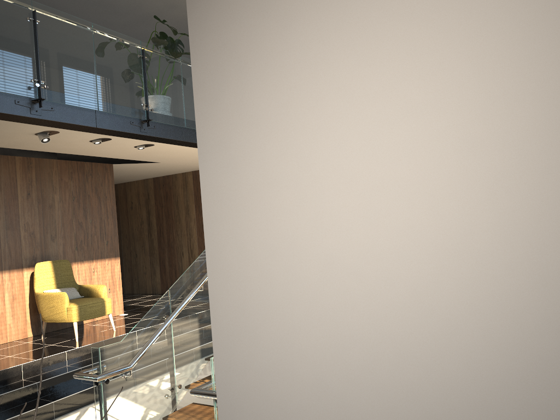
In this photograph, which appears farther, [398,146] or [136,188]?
[136,188]

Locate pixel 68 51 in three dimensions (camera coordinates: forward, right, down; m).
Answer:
(5.42, -2.37, -1.84)

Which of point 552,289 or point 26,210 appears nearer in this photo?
point 552,289

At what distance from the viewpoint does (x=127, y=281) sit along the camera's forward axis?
11.7 m

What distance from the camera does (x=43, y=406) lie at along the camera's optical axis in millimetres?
5168

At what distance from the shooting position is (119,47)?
6.05m

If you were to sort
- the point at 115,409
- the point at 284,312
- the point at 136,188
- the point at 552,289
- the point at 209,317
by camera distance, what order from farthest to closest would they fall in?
the point at 136,188 → the point at 209,317 → the point at 115,409 → the point at 284,312 → the point at 552,289

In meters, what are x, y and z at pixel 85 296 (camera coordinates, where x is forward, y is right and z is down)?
(7.38, -2.96, 1.21)

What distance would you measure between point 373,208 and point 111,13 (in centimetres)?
1042

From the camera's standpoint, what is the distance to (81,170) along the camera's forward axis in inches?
320

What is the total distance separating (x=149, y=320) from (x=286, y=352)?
12.1 ft

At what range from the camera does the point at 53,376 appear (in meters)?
5.60

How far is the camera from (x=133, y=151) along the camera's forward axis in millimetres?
7575

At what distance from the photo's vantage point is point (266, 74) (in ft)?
1.95

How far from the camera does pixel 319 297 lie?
0.56 meters

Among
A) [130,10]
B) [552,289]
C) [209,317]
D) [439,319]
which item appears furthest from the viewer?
[130,10]

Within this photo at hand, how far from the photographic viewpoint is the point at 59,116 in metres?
5.33

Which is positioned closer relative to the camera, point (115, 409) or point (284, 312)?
point (284, 312)

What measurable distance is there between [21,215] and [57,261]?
0.86 m

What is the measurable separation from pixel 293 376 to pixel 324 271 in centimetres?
14

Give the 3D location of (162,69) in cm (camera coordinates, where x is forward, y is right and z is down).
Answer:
(666, -162, -202)

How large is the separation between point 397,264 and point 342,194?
0.10m

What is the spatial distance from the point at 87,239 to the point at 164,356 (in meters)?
4.64
